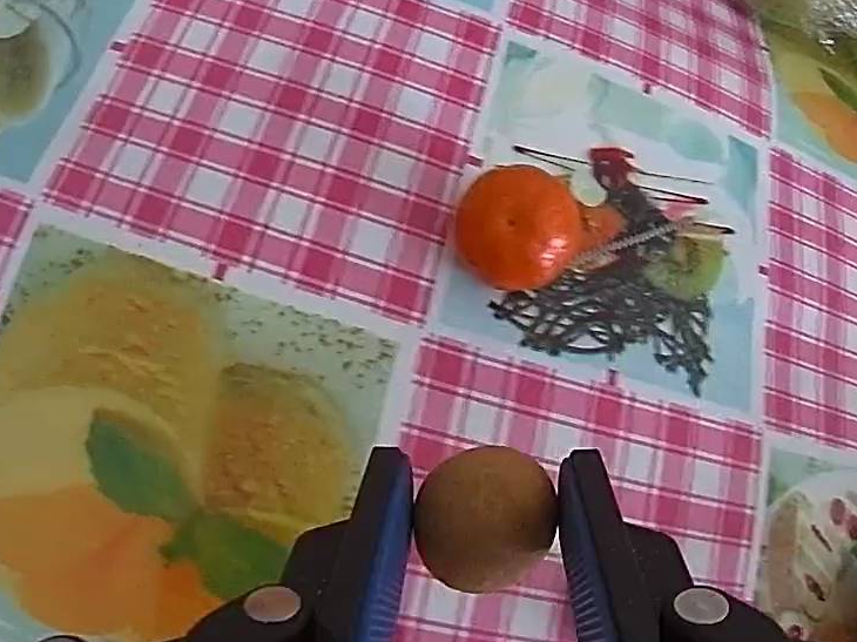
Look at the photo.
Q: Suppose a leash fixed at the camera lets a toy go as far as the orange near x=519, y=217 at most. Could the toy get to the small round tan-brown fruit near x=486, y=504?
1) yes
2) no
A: 1) yes
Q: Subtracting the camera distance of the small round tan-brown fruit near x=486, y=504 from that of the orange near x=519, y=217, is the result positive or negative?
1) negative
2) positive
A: 2) positive
